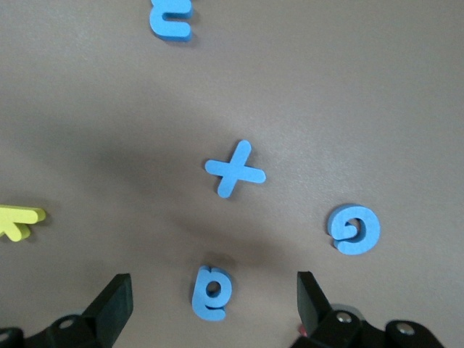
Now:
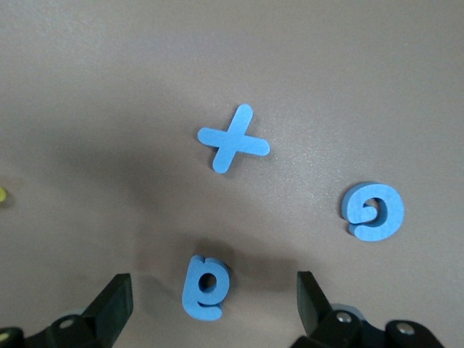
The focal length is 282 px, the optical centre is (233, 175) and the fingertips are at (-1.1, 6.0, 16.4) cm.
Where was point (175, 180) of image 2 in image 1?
[186, 203]
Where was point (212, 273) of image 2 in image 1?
[217, 281]
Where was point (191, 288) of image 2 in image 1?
[200, 294]
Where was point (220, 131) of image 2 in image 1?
[224, 163]
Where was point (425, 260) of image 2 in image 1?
[400, 270]
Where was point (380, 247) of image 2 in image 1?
[361, 259]
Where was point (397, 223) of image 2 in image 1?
[375, 239]
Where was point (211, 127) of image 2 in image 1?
[216, 160]
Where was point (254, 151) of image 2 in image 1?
[253, 179]
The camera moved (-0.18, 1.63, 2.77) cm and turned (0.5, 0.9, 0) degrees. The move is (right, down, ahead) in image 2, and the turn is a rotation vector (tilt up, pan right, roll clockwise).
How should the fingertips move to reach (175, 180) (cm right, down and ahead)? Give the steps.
Match in image 1: (186, 203)
Lens distortion: small
Corrected for the turn = (186, 203) rotated by (-0.5, -0.9, 0) degrees = (181, 206)
Parallax in y = 206 - 180 = 26 px
Pixels from centre = 206 - 175 = 31 px
Depth = (focal length * move down - pixels from centre * move ahead) / parallax = (282 * 1.63 - 31 * 2.77) / 26 = (459.66 - 85.87) / 26 = 373.79 / 26 = 14.4 cm
Right of the camera = (x - centre x) * depth / focal length = (175 - 233) * 14.4 / 282 = -3.0 cm
Down from the camera = (y - centre y) * depth / focal length = (180 - 175) * 14.4 / 282 = 0.3 cm
Offset = (right, down, depth) - fingertips = (-3.0, 0.3, 14.4) - (-1.1, 6.0, 16.4) = (-1.9, -5.7, -2.0) cm
Would closing now pinch that exact spot? no
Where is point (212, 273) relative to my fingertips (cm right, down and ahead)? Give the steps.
Match in image 1: (217, 281)
Lens distortion: small
Corrected for the turn = (217, 281) rotated by (-0.5, -0.9, 0) degrees = (212, 284)
Parallax in y = 284 - 273 = 11 px
Pixels from centre = 284 - 175 = 109 px
Depth = (focal length * move down - pixels from centre * move ahead) / parallax = (282 * 1.63 - 109 * 2.77) / 11 = (459.66 - 301.93) / 11 = 157.73 / 11 = 14.3 cm
Right of the camera = (x - centre x) * depth / focal length = (212 - 233) * 14.3 / 282 = -1.1 cm
Down from the camera = (y - centre y) * depth / focal length = (273 - 175) * 14.3 / 282 = 5.0 cm
Offset = (right, down, depth) - fingertips = (-1.1, 5.0, 14.3) - (-1.1, 6.0, 16.4) = (0.0, -1.0, -2.1) cm
Would closing now pinch that exact spot? maybe
